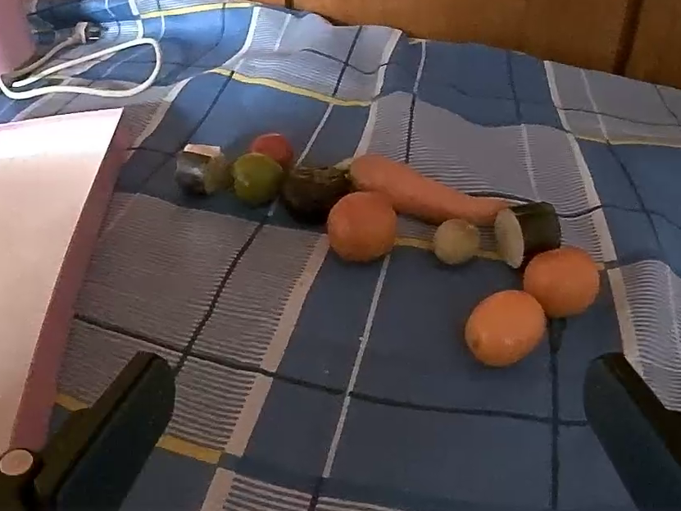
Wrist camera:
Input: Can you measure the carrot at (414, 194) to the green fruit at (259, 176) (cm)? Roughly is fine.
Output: 10
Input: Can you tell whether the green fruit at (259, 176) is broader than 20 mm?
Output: yes
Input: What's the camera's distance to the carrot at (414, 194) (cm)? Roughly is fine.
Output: 31
